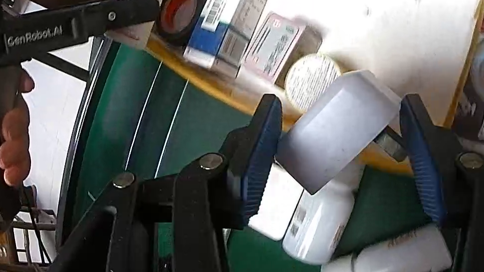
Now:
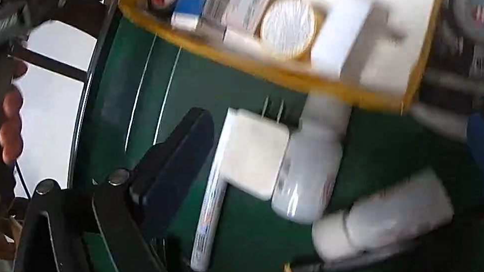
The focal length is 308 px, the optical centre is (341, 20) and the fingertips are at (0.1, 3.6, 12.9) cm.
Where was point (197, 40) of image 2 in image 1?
[211, 79]
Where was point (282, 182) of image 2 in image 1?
[296, 228]
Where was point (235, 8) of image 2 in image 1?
[255, 52]
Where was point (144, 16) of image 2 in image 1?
[154, 40]
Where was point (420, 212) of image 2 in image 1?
[423, 261]
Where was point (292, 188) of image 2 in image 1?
[304, 233]
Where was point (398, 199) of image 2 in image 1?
[404, 248]
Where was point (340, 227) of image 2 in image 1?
[348, 269]
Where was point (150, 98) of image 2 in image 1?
[154, 123]
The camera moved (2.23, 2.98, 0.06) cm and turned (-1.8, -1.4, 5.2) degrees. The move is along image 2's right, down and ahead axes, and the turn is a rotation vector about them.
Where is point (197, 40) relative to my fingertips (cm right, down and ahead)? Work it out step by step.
Match in image 1: (211, 79)
Lens distortion: too large to triangulate
Depth ≈ 20.9 cm
Right of the camera ≈ -10.6 cm
Down from the camera ≈ 1.5 cm
Offset = (right, down, depth) - fingertips = (-10.6, 1.5, 20.9) - (0.1, 3.6, 12.9) = (-10.7, -2.1, 8.0) cm
Between the fingers? no
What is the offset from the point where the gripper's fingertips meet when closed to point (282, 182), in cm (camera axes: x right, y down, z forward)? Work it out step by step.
Match in image 1: (296, 228)
Lens distortion: noticeable, but triangulation still works here
With the camera's turn undone = (296, 228) rotated by (1.8, 1.4, -5.2) degrees = (323, 216)
Shift in x = 323 - 282 = 41 px
Pixels from centre = 323 - 341 = -18 px
Depth = (focal length · move right - pixels from centre · move ahead) / shift = (308 · 2.23 - (-18) · 0.06) / 41 = (686.84 - (-1.08)) / 41 = 687.92 / 41 = 16.8 cm
Right of the camera ≈ -3.7 cm
Down from the camera ≈ 10.0 cm
Offset = (right, down, depth) - fingertips = (-3.7, 10.0, 16.8) - (0.1, 3.6, 12.9) = (-3.8, 6.4, 3.9) cm
Between the fingers? no
